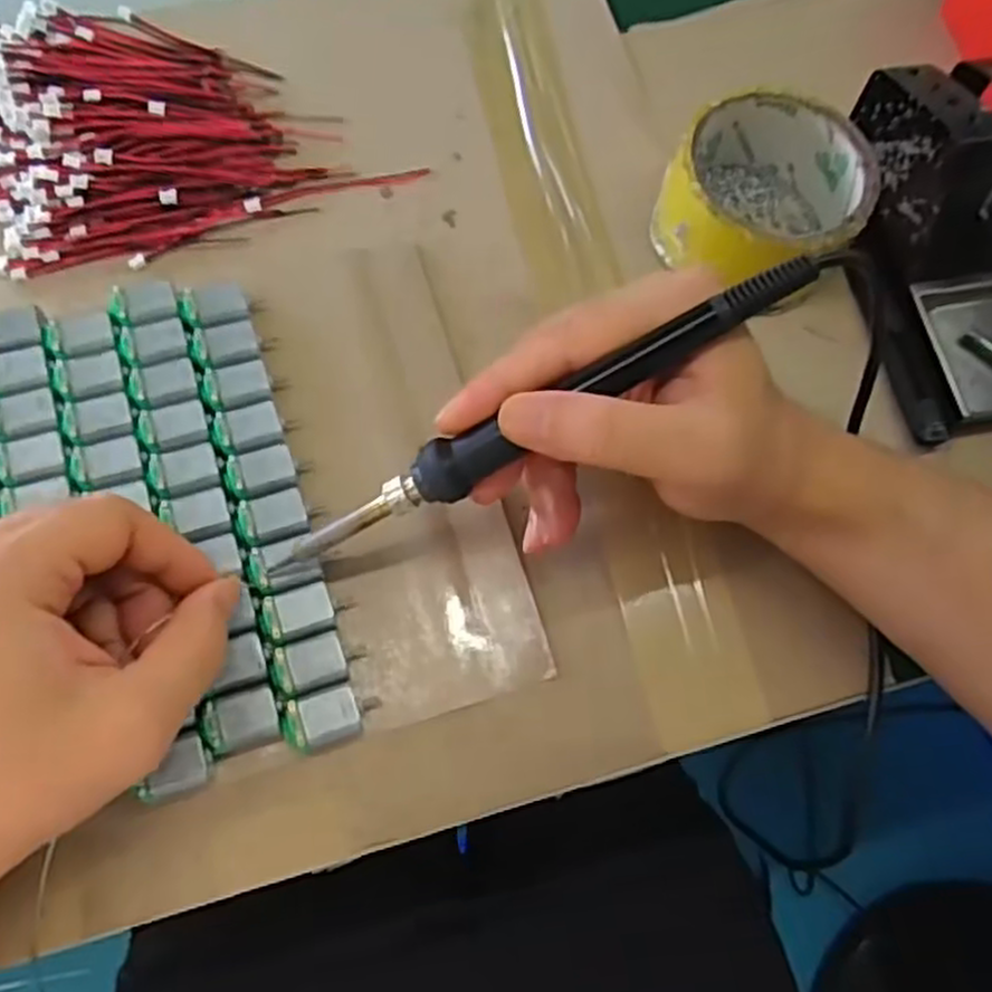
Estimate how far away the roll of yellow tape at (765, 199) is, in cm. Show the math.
Edges: (658, 194), (879, 192)
Physical span ≈ 9.9 cm
Span in pixels = √((879 − 658)² + (194 − 192)²) = 221 px
Focal length ≈ 850 px
Depth = focal length × physical span ÷ span in pixels = 850 × 9.9 ÷ 221 = 38.1 cm
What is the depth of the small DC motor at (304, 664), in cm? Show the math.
Edges: (271, 676), (344, 653)
Physical span ≈ 2.8 cm
Span in pixels = √((344 − 271)² + (676 − 653)²) = 77 px
Depth = focal length × physical span ÷ span in pixels = 850 × 2.8 ÷ 77 = 30.9 cm
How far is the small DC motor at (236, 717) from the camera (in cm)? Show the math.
Edges: (201, 732), (277, 710)
Physical span ≈ 2.8 cm
Span in pixels = √((277 − 201)² + (732 − 710)²) = 79 px
Depth = focal length × physical span ÷ span in pixels = 850 × 2.8 ÷ 79 = 30.1 cm
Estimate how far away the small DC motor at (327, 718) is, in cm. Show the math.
Edges: (282, 733), (360, 709)
Physical span ≈ 2.9 cm
Span in pixels = √((360 − 282)² + (733 − 709)²) = 82 px
Depth = focal length × physical span ÷ span in pixels = 850 × 2.9 ÷ 82 = 30.1 cm
